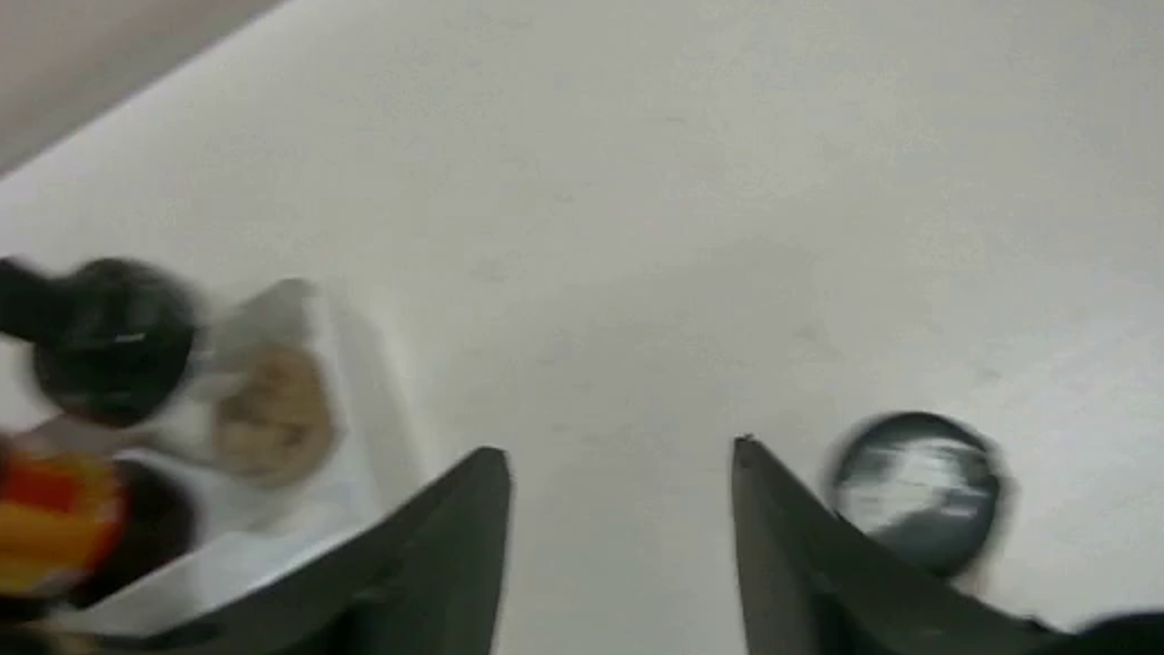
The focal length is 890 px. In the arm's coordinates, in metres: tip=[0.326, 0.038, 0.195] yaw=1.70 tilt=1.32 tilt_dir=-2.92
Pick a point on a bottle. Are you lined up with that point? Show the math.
Bottle: pixel (21, 523)
Where the gripper would land if it went straight down: (807, 610)
Offset right in the image ≈ -0.262 m
Offset up in the image ≈ 0.031 m
Image right, in the arm's axes = (cos(yaw), sin(yaw)) = (cos(1.70), sin(1.70)) = (-0.129, 0.992)
Image up, in the arm's axes = (-sin(yaw), cos(yaw)) = (-0.992, -0.129)
Move = offset right * image right + offset up * image up = -0.262 * (-0.129, 0.992) + 0.031 * (-0.992, -0.129) = (0.003, -0.264) m
New position = tip + move = (0.326, 0.038) + (0.003, -0.264) = (0.329, -0.226) m
Length of the move = sqrt(0.003^2 + (-0.264)^2) = 0.264 m
Lined up (within 0.02 m)? 0.264 >= 0.02, so no
